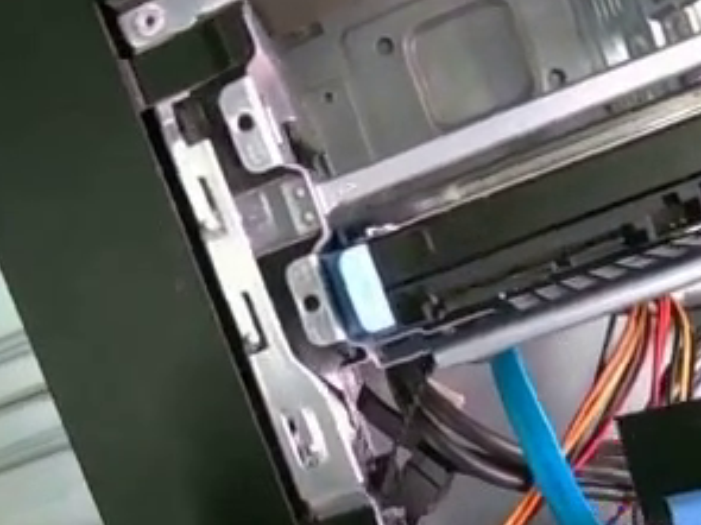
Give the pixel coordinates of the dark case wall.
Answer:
(98, 269)

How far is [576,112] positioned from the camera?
18.2cm

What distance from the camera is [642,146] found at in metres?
0.182

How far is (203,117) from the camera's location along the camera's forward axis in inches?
6.94

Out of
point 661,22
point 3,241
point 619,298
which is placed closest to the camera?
point 3,241

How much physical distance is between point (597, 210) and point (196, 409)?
83mm

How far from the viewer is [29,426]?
0.348 m

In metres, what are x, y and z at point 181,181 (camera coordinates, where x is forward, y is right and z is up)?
(0.170, -0.031, 0.014)

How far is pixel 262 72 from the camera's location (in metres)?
0.193

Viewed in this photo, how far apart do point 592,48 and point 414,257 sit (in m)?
0.169

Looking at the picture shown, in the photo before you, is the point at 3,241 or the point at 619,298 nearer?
the point at 3,241

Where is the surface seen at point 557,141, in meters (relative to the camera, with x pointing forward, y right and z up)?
(0.187, 0.038, 0.022)

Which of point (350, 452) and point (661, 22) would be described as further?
point (661, 22)

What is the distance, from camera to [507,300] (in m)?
0.190

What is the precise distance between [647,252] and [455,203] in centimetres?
4.1

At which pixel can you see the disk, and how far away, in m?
[538, 245], 0.184 m

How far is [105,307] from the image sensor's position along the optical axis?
16.6 centimetres

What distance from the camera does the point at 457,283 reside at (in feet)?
0.604

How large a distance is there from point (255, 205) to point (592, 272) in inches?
2.66
